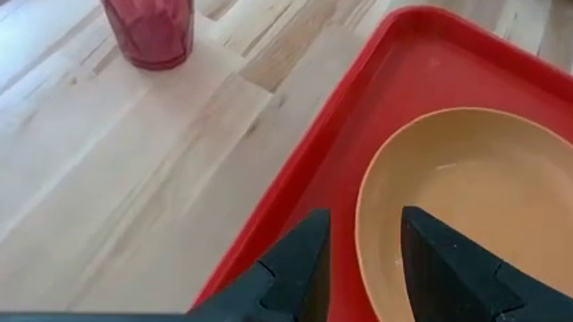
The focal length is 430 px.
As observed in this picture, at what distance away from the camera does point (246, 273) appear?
0.072 m

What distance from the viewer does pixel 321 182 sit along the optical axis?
0.360m

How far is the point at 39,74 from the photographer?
380 millimetres

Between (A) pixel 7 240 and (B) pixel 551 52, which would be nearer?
(A) pixel 7 240

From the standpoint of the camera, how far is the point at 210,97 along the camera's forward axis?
389mm

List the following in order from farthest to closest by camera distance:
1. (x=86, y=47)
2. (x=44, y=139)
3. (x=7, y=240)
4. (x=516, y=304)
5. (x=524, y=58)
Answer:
(x=524, y=58), (x=86, y=47), (x=44, y=139), (x=7, y=240), (x=516, y=304)

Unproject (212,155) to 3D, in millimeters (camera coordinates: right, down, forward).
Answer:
(-59, -5, 362)

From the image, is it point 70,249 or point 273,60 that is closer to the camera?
point 70,249

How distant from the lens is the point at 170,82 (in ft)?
1.283

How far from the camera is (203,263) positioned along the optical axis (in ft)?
1.048

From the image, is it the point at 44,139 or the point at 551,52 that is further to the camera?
the point at 551,52

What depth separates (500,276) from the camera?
0.066 metres

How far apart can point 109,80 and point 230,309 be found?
0.366 m

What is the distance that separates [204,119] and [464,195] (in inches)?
9.26

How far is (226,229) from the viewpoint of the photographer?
0.333 meters

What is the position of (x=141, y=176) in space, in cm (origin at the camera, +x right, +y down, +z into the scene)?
(-11.1, 1.2, 34.6)

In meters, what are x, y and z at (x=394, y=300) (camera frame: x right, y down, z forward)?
(0.075, 0.097, 0.293)

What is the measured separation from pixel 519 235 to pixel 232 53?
1.009 feet

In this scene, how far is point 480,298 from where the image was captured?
6.1 centimetres

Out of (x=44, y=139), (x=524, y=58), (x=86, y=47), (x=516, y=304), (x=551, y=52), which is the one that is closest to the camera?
(x=516, y=304)

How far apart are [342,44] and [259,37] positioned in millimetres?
85

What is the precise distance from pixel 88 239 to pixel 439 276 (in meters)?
0.297

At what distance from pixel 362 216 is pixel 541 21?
38.7 cm
